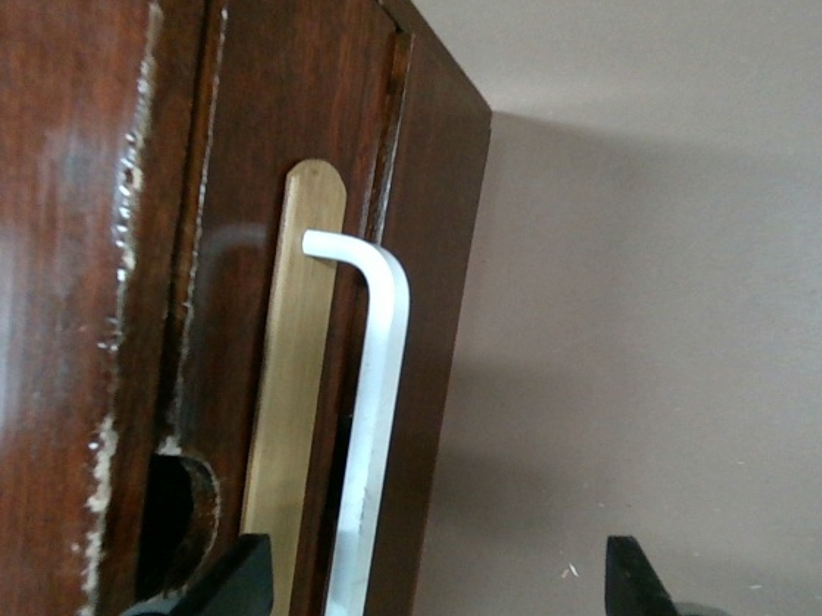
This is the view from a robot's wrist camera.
**Question:** Under 2 in from my fingertips to the handle at <386, 321>? Write 1 for yes and 0 for no.
**Answer:** 0

